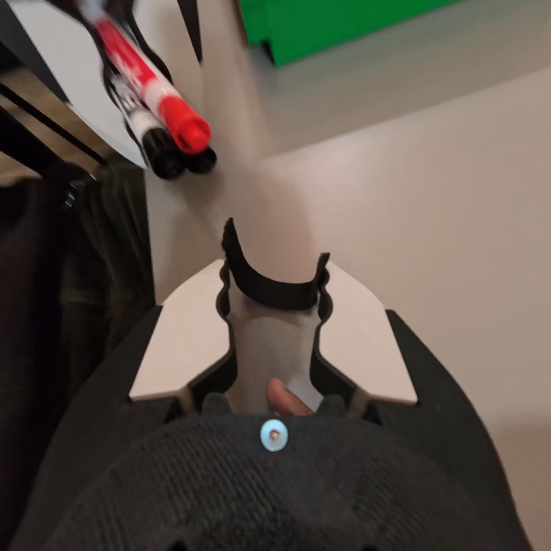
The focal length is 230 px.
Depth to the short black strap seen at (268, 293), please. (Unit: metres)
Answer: 0.167 metres
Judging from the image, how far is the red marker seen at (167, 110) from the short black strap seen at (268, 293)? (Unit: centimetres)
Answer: 11.8 centimetres
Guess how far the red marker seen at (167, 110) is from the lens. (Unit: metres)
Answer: 0.112 metres
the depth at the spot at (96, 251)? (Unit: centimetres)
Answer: 25.4 centimetres
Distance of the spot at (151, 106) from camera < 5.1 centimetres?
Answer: No
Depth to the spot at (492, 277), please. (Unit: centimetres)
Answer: 15.3 centimetres
